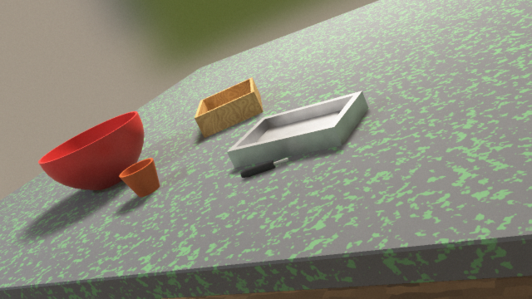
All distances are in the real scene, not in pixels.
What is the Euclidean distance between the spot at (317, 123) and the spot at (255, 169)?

Approximately 10.6 cm

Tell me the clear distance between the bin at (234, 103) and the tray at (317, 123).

Approximately 12.6 cm

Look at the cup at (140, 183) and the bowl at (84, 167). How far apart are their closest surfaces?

Approximately 6.2 cm

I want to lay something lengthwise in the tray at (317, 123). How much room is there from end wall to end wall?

Approximately 13.4 cm

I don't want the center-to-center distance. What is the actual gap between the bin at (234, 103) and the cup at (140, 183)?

Approximately 14.5 cm

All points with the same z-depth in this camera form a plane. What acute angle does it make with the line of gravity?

Approximately 17°

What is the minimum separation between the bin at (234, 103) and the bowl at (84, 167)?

Approximately 8.4 cm

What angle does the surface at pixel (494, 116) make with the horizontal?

Approximately 0°

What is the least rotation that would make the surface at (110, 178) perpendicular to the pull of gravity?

Approximately 40°

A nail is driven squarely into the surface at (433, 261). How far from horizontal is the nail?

Approximately 0°

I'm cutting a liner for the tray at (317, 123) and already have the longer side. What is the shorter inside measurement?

Approximately 8.3 cm

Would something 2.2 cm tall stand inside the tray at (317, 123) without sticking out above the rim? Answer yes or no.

No

